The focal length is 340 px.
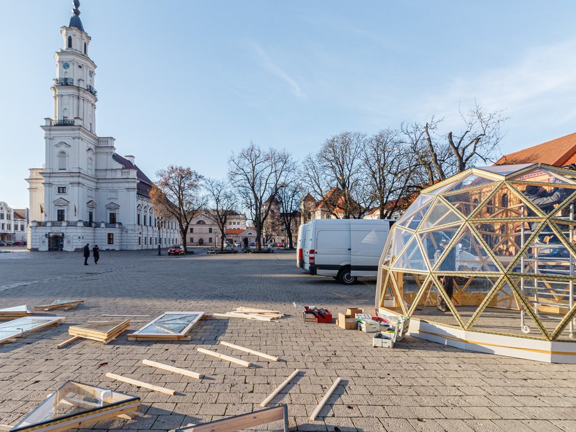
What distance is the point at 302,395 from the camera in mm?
4200

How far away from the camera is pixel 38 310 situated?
827 cm

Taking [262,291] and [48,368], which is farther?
[262,291]

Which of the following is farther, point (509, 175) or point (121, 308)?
point (121, 308)

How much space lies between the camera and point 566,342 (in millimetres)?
5670

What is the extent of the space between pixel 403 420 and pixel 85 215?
5806 centimetres

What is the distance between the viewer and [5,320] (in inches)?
289

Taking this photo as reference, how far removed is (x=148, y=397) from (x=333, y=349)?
3223 mm

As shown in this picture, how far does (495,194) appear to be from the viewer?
24.2ft

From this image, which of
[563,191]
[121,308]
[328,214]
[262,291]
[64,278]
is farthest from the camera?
[328,214]

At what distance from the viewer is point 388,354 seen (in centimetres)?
588

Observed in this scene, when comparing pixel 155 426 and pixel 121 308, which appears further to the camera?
pixel 121 308

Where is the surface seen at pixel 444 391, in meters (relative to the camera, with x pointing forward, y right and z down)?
(4.50, 1.91, 2.18)

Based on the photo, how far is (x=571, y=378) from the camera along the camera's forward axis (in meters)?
5.06

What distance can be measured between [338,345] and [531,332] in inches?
127

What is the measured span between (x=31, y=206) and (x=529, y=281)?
7319cm

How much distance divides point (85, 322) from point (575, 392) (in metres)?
8.53

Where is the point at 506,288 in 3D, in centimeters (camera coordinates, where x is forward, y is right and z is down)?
(1017, 596, 200)

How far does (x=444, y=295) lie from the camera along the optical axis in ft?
21.3

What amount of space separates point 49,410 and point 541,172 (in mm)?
8722

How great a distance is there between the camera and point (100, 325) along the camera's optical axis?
6568mm

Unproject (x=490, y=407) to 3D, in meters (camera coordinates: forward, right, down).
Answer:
(4.10, 2.24, 2.15)

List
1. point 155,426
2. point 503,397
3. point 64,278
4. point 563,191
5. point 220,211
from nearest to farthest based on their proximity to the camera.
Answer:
point 155,426 < point 503,397 < point 563,191 < point 64,278 < point 220,211
